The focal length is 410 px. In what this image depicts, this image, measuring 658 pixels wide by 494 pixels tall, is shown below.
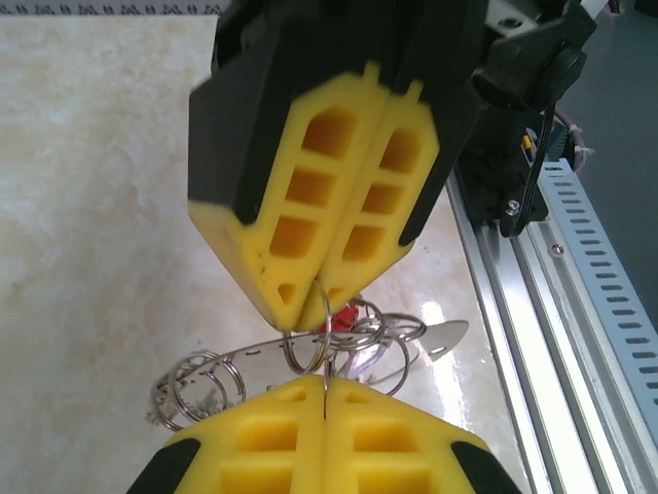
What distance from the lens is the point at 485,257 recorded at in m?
0.34

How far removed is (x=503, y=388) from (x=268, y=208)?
269 mm

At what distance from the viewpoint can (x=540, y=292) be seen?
1.059 ft

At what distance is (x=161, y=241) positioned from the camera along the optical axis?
337mm

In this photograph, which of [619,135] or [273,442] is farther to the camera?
[619,135]

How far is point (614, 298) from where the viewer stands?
0.32 m

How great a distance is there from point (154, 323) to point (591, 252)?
1.188 ft

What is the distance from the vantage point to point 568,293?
1.058ft

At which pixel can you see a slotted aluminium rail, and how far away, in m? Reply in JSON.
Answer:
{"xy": [576, 279], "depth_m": 0.329}

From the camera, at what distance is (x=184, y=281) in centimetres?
31.8

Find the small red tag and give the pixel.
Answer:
[346,316]

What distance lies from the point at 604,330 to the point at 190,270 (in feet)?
1.07

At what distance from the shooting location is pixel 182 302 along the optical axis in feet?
1.01

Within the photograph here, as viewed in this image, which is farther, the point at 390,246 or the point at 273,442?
the point at 390,246

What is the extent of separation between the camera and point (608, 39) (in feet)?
1.68

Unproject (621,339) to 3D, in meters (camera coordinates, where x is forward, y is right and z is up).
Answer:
(0.304, 0.228, -0.067)

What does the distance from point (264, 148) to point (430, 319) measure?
261mm

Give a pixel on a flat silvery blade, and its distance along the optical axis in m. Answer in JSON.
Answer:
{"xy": [444, 336], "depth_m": 0.300}

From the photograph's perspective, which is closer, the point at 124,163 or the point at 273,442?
the point at 273,442

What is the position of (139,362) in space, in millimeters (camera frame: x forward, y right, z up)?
(284, -129, -79)
